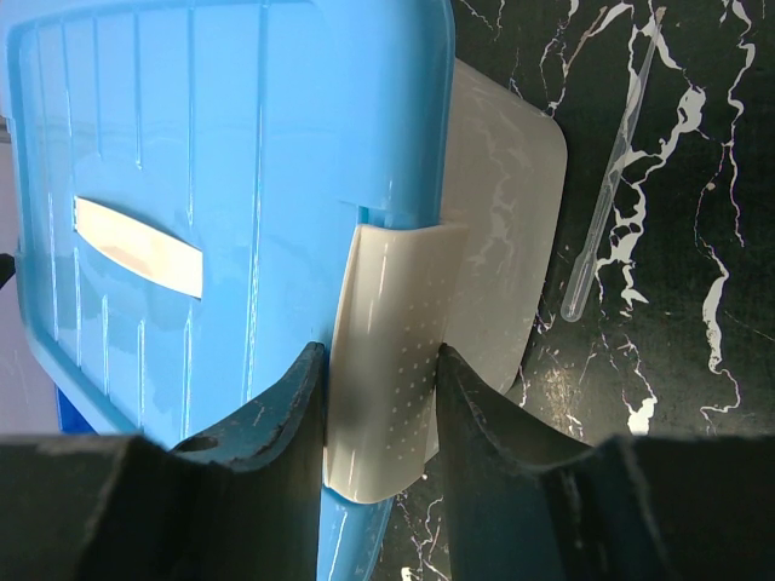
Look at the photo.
The width of the white side latch is 1 inch.
The white side latch is at a depth of 5 inches.
